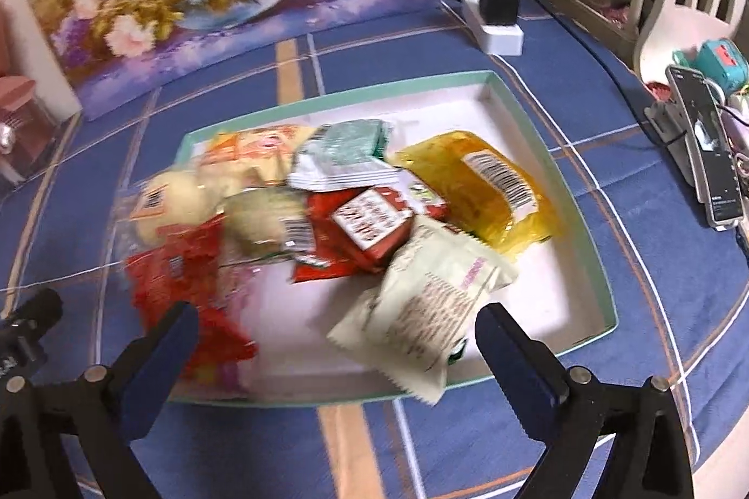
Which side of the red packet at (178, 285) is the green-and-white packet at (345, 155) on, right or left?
right
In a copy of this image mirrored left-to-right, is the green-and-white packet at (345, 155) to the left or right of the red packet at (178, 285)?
left
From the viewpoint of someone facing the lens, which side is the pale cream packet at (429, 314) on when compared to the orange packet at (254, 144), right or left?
left
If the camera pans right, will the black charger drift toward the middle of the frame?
yes
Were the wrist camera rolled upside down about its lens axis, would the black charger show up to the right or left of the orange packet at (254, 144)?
left
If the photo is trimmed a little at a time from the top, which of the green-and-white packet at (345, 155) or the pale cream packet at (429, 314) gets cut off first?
the green-and-white packet
